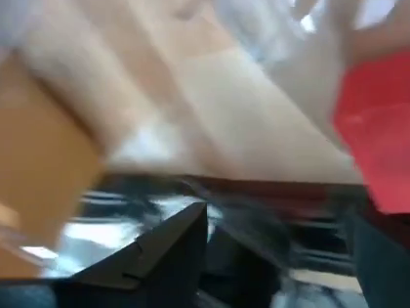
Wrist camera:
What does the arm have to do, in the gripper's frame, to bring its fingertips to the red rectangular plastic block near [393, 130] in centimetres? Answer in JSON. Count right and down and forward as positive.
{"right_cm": 4.2, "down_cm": -2.8, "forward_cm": 1.3}

